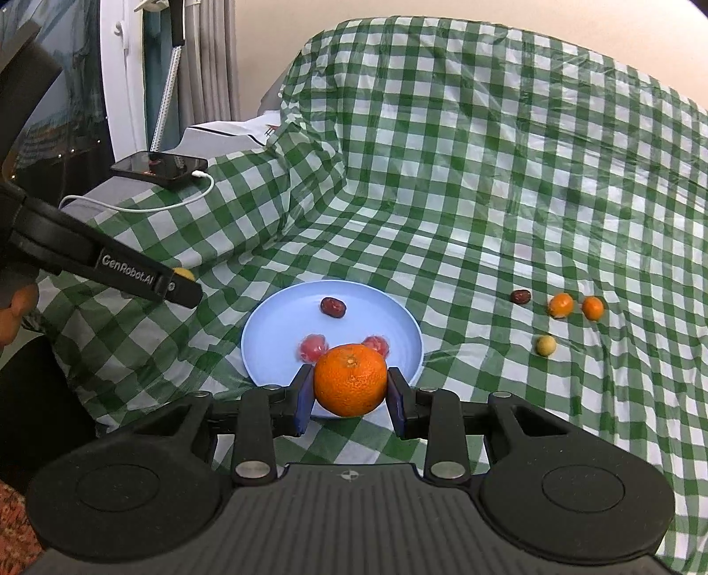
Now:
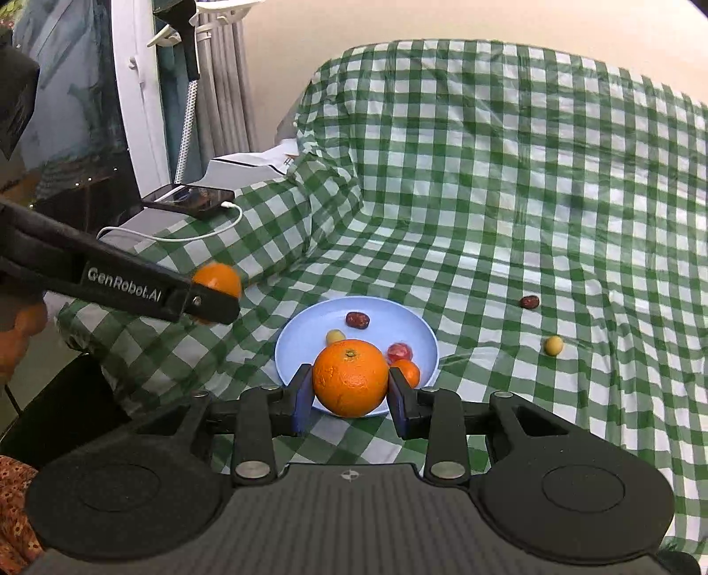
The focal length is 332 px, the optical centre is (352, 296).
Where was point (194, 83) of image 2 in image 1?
[177, 49]
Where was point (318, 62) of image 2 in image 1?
[310, 33]
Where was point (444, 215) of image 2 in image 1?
[432, 198]
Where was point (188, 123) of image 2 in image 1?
[169, 90]
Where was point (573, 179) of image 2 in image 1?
[571, 173]
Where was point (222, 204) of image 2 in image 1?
[193, 173]
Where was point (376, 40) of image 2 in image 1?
[374, 14]
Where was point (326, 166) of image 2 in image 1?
[309, 139]
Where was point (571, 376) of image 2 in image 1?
[563, 379]
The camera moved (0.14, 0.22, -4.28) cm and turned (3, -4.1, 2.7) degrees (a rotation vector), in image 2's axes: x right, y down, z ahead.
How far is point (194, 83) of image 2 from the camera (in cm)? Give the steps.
Same point in image 1: (177, 49)
Lens distortion: too large to triangulate
Depth by eye ≈ 64.7 cm
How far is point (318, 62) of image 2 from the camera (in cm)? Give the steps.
Same point in image 1: (310, 33)
Lens distortion: too large to triangulate
Depth by eye ≈ 80.9 cm
